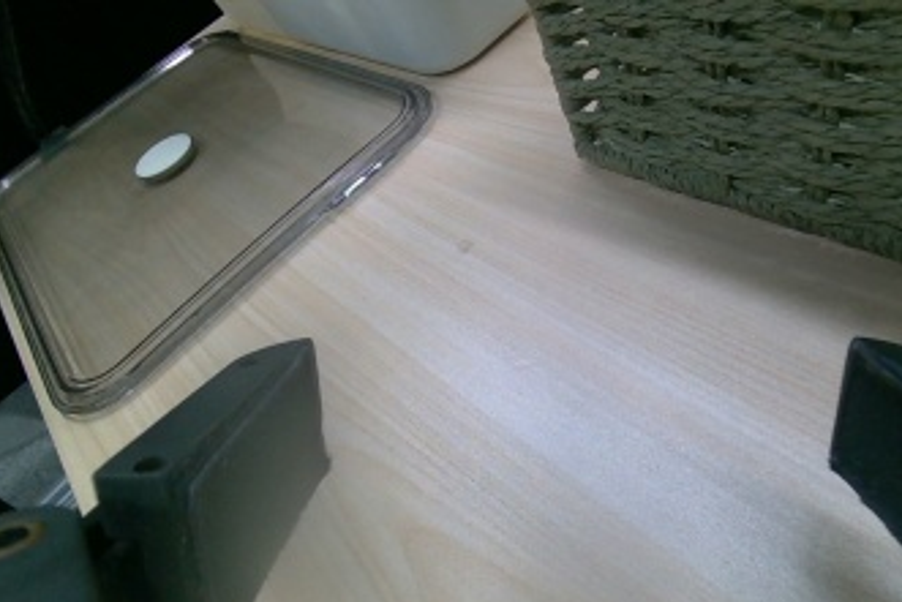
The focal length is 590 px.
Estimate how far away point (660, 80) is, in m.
0.160
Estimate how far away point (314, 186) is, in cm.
26.6
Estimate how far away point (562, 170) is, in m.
0.216
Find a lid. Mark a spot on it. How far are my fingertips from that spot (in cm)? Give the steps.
Where the fingertips would meet: at (571, 359), depth ≈ 11.2 cm
Lid: at (153, 208), depth ≈ 31.0 cm
Forward = object depth − fingertip depth = 31.0 − 11.2 = 19.8 cm
Right of the fingertips ≈ -20.4 cm
Down from the fingertips ≈ -6.8 cm
Straight-line distance = √(forward² + right² + down²) = √(19.8² + (-20.4)² + (-6.8)²) = 29.2 cm
